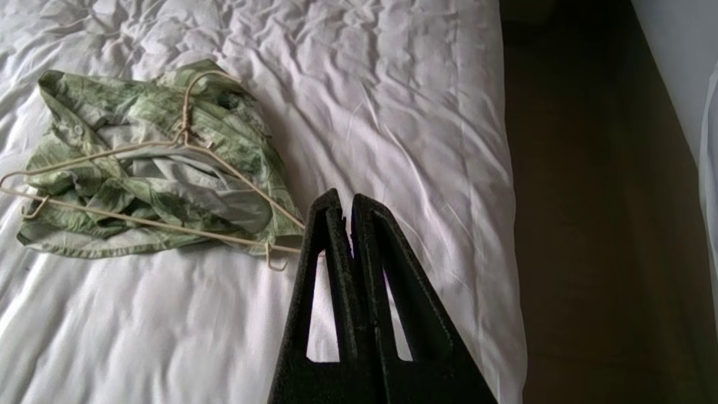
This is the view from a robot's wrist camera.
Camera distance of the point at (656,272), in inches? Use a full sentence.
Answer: The range from the camera to the point at (656,272) is 54in.
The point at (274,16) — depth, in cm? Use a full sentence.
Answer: The camera is separated from the point at (274,16) by 86cm.
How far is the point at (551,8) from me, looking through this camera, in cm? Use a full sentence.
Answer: The range from the camera to the point at (551,8) is 184cm.
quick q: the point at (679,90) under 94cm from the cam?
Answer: Nope.
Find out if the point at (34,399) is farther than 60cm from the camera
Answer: Nope.
